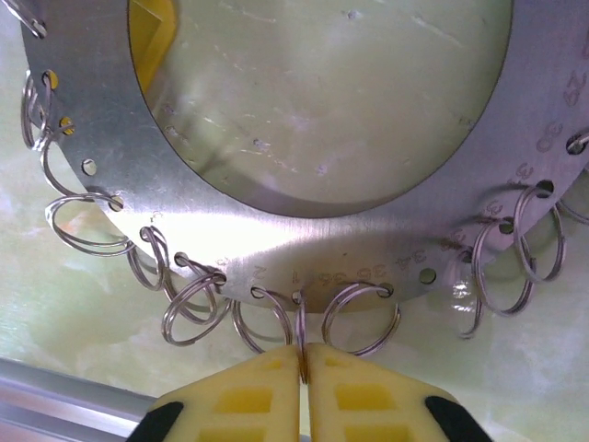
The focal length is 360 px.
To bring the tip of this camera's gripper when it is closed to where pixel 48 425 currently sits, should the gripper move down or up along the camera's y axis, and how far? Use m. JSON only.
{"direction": "down", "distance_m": 0.042}

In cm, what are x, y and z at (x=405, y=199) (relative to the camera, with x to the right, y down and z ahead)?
(2.7, -0.5, 8.8)

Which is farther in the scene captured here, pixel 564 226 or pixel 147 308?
pixel 147 308

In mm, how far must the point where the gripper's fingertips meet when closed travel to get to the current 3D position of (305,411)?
27

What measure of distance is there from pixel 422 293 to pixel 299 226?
1.44 inches

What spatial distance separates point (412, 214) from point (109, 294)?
9.8cm

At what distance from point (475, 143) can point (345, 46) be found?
39 millimetres

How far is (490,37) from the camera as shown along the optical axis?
0.266 ft

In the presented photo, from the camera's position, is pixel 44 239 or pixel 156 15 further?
pixel 44 239

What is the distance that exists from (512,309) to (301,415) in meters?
0.07

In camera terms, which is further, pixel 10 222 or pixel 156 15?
pixel 10 222

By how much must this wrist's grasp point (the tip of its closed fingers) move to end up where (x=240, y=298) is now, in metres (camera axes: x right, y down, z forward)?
(-0.018, -0.015, 0.008)

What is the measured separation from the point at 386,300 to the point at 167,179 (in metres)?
0.07

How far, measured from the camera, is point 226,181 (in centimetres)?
10.0

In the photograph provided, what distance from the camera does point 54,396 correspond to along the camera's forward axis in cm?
13.2

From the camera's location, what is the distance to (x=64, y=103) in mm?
92

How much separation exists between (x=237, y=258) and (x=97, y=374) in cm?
7.5

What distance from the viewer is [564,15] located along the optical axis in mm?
77

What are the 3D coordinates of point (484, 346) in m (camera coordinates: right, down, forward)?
(0.052, 0.035, 0.099)

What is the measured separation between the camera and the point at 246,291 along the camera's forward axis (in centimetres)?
10.0

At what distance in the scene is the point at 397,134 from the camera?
90 millimetres

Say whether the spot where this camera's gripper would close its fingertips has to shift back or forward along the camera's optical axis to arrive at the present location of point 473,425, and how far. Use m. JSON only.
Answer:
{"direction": "back", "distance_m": 0.037}

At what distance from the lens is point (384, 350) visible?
10.4cm

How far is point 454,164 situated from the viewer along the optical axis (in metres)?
0.09

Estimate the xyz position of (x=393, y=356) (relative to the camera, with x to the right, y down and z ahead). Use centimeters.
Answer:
(2.8, 3.9, 10.4)
